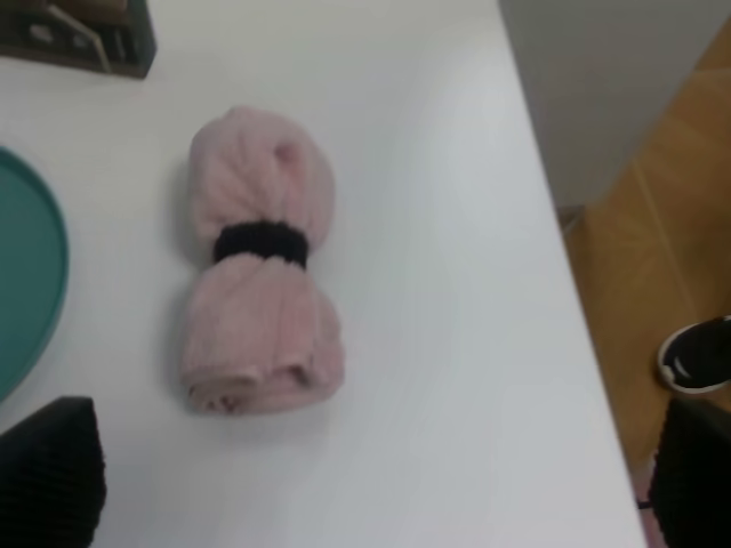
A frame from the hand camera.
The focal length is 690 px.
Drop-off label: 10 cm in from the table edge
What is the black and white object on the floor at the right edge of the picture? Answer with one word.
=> Shoe
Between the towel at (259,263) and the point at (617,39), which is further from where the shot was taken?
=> The point at (617,39).
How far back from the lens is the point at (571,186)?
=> 1.196 meters.
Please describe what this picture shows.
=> A rolled pink towel with a black band around its middle lies on a white table, with part of a round teal object to its left and a brown floor visible on the right.
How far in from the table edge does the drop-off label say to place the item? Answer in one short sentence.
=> The label says 10 cm in from the table edge.
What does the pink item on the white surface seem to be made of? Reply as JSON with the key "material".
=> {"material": "fabric"}
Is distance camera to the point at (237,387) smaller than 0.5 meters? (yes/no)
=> Yes.
